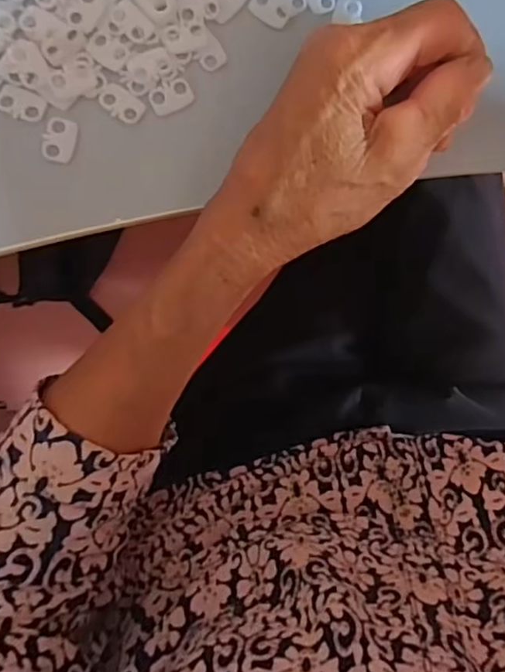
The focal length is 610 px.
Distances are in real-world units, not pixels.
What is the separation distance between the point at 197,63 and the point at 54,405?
0.514 feet

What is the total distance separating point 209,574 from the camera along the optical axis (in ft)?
1.079

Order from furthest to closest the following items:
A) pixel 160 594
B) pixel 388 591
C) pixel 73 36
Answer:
pixel 160 594 → pixel 388 591 → pixel 73 36

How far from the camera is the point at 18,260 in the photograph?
94.5cm

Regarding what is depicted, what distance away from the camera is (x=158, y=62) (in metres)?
0.255

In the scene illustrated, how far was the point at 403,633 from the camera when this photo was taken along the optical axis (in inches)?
10.08

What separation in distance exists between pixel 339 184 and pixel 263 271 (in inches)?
1.75

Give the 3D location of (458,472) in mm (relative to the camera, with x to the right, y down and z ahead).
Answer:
(122, 79, 364)

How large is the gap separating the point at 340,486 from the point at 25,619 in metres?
0.170

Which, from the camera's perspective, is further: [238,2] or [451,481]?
[451,481]

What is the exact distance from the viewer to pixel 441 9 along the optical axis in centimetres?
20.5

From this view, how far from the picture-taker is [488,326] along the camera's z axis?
17.05 inches

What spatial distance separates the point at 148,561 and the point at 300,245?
224 mm

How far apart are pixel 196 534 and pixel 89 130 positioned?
0.750ft

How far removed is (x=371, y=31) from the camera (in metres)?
0.200

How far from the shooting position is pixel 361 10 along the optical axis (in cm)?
25.8

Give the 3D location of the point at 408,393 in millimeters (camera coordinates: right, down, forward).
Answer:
(105, 37, 408)

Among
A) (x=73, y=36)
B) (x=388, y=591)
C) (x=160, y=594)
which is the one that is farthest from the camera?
(x=160, y=594)

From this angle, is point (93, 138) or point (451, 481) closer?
point (93, 138)

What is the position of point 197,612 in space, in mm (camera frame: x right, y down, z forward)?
(-24, 130, 318)

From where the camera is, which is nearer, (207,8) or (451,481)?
(207,8)

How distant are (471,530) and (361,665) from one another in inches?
5.26

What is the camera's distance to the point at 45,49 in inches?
9.84
